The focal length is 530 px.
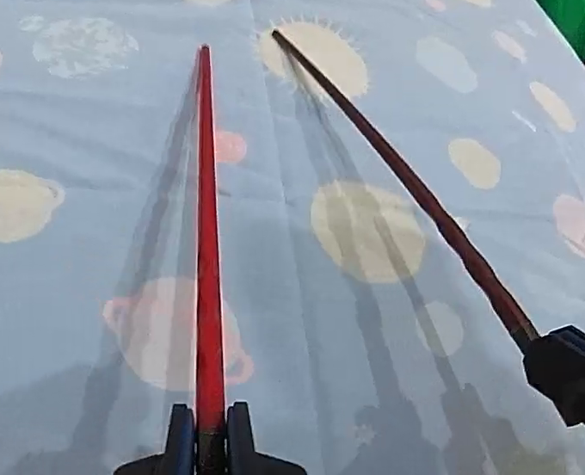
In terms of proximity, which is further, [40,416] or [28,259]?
[28,259]

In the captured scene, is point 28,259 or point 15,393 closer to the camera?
point 15,393

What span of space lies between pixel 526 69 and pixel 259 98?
241 mm

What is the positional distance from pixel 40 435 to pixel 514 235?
0.23m

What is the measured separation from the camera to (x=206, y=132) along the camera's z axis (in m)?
0.20

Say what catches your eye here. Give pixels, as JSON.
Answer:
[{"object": "dark chopstick", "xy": [421, 193]}, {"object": "bright red chopstick", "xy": [209, 237]}]

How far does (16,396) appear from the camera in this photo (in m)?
0.14

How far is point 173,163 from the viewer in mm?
206

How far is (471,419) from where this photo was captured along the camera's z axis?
19.1 centimetres

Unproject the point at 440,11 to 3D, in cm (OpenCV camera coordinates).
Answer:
(11.4, -16.8, 36.1)

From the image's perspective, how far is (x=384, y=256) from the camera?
8.58 inches

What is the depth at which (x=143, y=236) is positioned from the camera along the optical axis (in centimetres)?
18.5

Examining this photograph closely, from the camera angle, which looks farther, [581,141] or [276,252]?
[581,141]

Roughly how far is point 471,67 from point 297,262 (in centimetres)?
21.4

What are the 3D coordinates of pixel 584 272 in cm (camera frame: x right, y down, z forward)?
(16.4, 1.6, 26.3)

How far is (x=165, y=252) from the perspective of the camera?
0.18 meters

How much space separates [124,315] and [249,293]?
45 mm

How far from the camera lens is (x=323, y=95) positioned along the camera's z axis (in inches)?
10.21
